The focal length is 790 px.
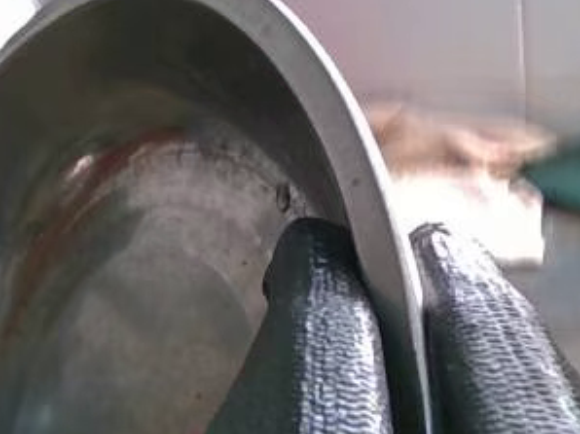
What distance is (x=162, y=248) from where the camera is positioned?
0.554 feet

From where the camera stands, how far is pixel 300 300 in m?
0.07

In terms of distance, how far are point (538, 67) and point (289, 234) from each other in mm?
436

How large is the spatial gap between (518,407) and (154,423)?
0.359 ft

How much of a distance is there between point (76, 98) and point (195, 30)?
2.18 inches

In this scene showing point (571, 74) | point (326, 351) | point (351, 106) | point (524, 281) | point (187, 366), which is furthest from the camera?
point (571, 74)

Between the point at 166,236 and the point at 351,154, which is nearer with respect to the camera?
the point at 351,154

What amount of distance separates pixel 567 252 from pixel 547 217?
39 millimetres

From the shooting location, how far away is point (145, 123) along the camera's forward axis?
17.2 cm

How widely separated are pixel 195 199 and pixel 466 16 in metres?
0.38

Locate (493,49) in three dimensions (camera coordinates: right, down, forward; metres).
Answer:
(0.130, -0.107, 0.498)

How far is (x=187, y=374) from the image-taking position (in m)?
0.15

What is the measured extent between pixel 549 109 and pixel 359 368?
46.3 centimetres

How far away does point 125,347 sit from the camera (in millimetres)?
173

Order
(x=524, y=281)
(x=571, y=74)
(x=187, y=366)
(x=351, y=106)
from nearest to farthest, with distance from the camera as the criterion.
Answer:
(x=351, y=106), (x=187, y=366), (x=524, y=281), (x=571, y=74)

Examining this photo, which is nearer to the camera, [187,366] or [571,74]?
[187,366]

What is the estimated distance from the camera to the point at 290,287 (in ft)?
0.26

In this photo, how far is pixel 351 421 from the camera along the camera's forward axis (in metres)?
0.06

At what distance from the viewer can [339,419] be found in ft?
0.20

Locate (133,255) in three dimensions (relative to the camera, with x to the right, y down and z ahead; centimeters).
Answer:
(-3.5, 0.9, 17.7)

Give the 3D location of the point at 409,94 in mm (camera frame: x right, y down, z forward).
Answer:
(83, -85, 543)

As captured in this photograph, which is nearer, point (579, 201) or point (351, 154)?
point (351, 154)

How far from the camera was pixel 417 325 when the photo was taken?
75mm
